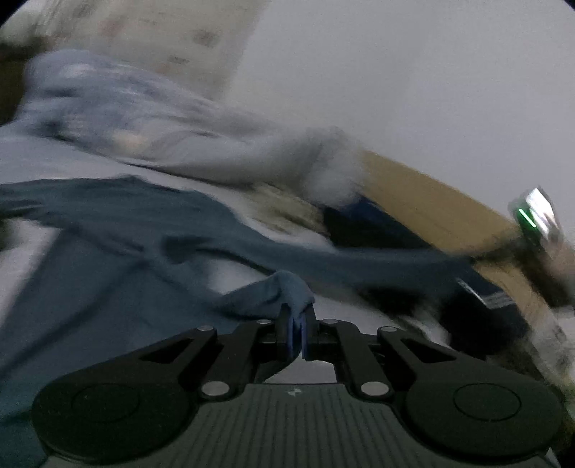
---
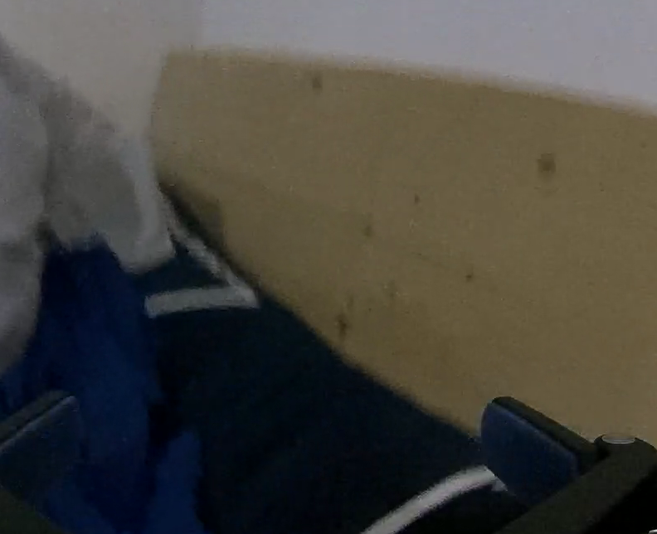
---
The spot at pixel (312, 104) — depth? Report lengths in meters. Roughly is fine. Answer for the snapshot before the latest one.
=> 1.36 meters
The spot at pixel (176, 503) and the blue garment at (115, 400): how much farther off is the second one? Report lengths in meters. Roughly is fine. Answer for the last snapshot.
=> 0.06 meters
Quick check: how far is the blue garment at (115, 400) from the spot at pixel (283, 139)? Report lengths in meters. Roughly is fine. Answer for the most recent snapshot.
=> 0.40 meters
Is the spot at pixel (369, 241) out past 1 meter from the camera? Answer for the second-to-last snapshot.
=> Nope
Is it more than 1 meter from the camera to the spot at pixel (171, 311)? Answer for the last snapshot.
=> Nope
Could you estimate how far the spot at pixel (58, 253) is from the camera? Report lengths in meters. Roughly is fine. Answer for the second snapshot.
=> 0.52 meters
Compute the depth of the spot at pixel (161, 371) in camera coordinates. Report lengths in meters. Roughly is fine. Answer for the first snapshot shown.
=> 0.06 meters
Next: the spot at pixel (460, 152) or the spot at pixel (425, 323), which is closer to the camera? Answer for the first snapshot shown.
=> The spot at pixel (425, 323)
